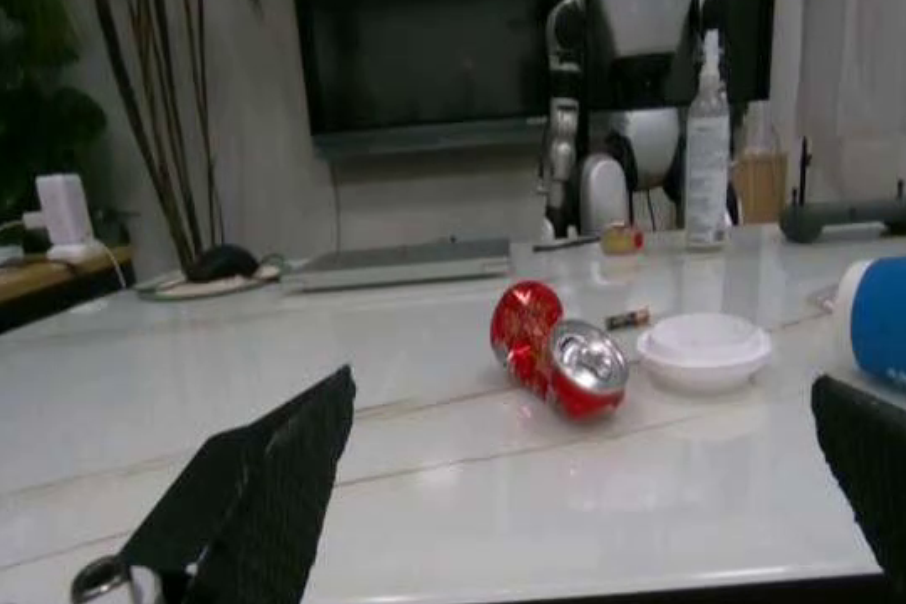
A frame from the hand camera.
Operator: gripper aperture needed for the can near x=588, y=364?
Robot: 5.1 centimeters
